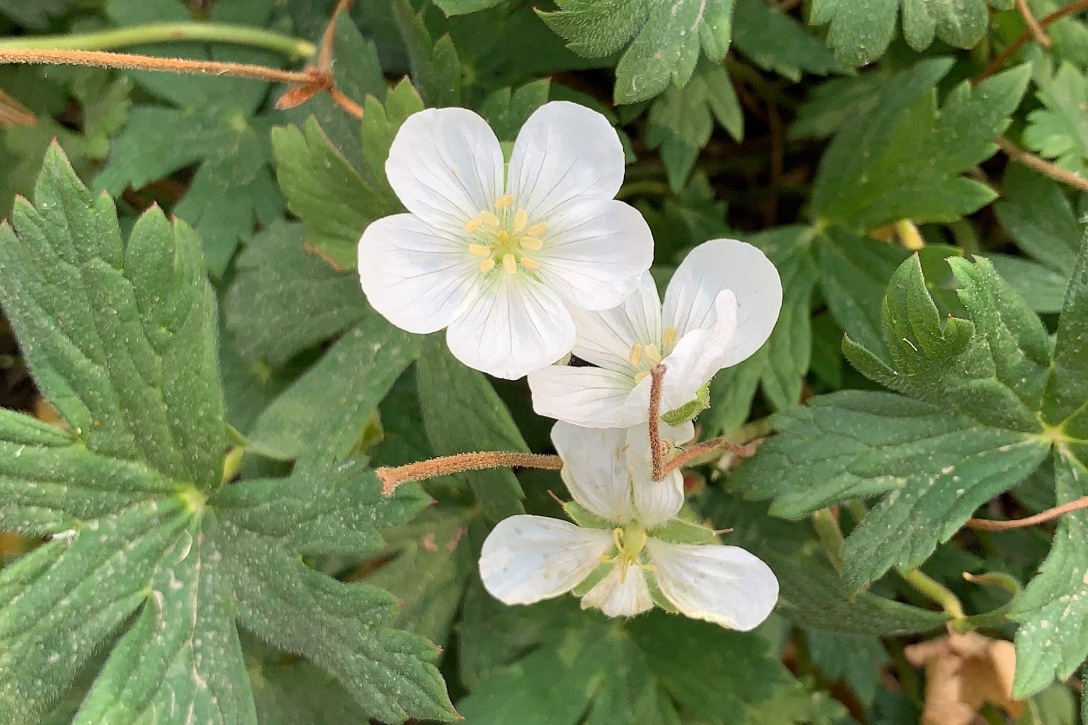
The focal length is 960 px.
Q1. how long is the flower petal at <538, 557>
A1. 0.5 inches

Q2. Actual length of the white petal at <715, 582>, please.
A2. 0.5 inches

